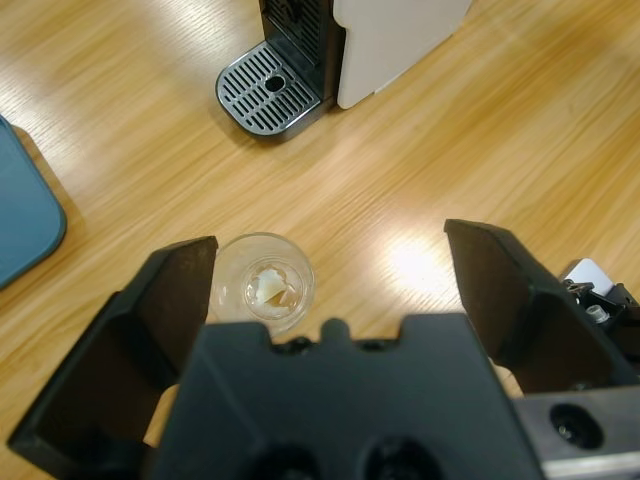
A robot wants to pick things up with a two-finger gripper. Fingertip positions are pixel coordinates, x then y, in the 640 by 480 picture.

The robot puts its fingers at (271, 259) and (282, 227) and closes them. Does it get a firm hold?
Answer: Yes

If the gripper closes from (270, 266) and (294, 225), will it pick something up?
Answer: Yes

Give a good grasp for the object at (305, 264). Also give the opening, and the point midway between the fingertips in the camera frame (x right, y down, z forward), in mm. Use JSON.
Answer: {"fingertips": [[267, 258], [278, 227]], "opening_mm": 29, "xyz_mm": [-46, -14, 255]}

